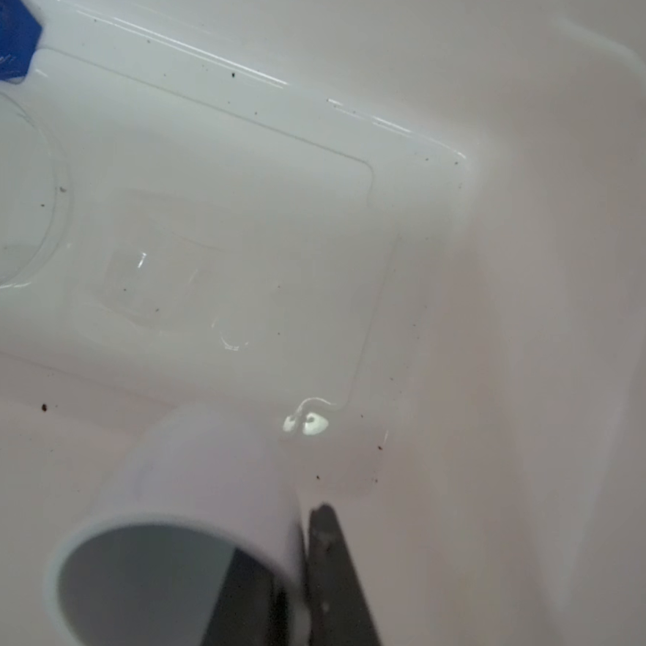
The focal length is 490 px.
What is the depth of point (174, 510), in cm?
7.7
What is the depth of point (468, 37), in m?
0.163
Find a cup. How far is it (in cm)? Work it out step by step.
Location: (198, 499)
Opposite edges: (48, 568), (302, 530)
Size in the image = √((302 − 48)² + (568 − 530)²) = 257 px
Real size ≈ 4.2 cm
Distance from the camera = focal length × real size ÷ size in the image = 490 × 4.2 ÷ 257 = 8.0 cm
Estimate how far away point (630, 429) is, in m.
0.133
